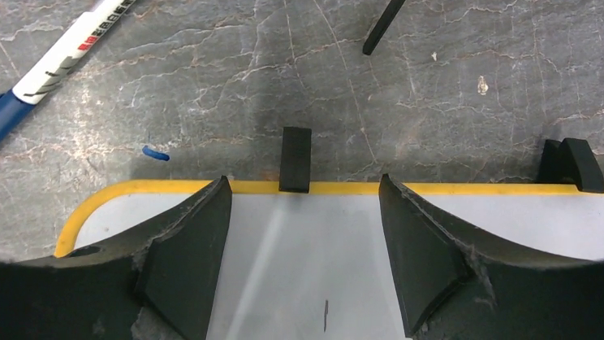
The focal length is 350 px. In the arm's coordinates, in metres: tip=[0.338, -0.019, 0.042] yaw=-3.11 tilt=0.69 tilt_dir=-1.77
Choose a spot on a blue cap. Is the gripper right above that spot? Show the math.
Blue cap: at (1, 115)
Where the gripper would land: (305, 185)
Gap right in the picture ≈ -0.125 m
Gap up in the picture ≈ 0.030 m
Picture right, in the arm's axes = (cos(yaw), sin(yaw)) = (cos(-3.11), sin(-3.11)) = (-1.000, -0.032)
Picture up, in the arm's axes = (-sin(yaw), cos(yaw)) = (0.032, -1.000)
Move = gap right · picture right + gap up · picture up = -0.125 · (-1.000, -0.032) + 0.030 · (0.032, -1.000) = (0.126, -0.026) m
Target = tip + move = (0.338, -0.019) + (0.126, -0.026) = (0.464, -0.045) m
Length of the move = √(0.126² + (-0.026)²) = 0.129 m
Lined up (within 0.02 m)? 0.129 ≥ 0.02, so no
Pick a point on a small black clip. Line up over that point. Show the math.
Small black clip: at (570, 165)
Where the gripper would land: (305, 185)
Gap right in the picture ≈ 0.147 m
Gap up in the picture ≈ -0.004 m
Picture right, in the arm's axes = (cos(yaw), sin(yaw)) = (cos(-3.11), sin(-3.11)) = (-1.000, -0.032)
Picture up, in the arm's axes = (-sin(yaw), cos(yaw)) = (0.032, -1.000)
Move = gap right · picture right + gap up · picture up = 0.147 · (-1.000, -0.032) + (-0.004) · (0.032, -1.000) = (-0.147, -0.001) m
Target = tip + move = (0.338, -0.019) + (-0.147, -0.001) = (0.191, -0.020) m
Length of the move = √((-0.147)² + (-0.001)²) = 0.147 m
Lined up to begin with (within 0.02 m)? 0.147 ≥ 0.02, so no
